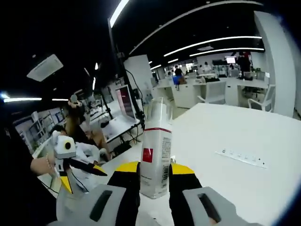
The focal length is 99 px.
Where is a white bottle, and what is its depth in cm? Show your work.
Pixel: (156, 148)
Edges: (142, 146), (171, 149)
Apparent span = sqrt((171 - 142)**2 + (149 - 146)**2) = 29 px
Actual span ~ 3.1 cm
Depth = focal length * actual span / apparent span = 99 * 3.1 / 29 = 10.6 cm
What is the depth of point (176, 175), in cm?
8.0
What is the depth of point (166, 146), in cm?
10.3
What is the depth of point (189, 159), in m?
0.42
